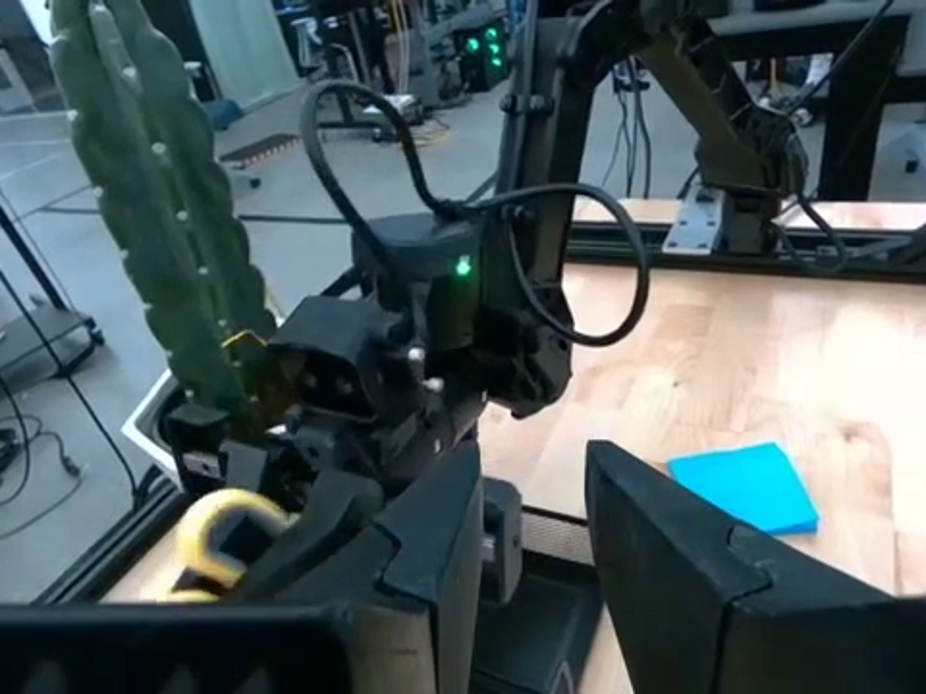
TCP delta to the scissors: 10.9 cm to the left, 8.7 cm down, 12.0 cm forward
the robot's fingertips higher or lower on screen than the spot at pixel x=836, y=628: higher
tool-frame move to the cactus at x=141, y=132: 16.1 cm to the left, 5.4 cm up, 20.3 cm forward
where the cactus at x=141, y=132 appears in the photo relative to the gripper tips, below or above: above
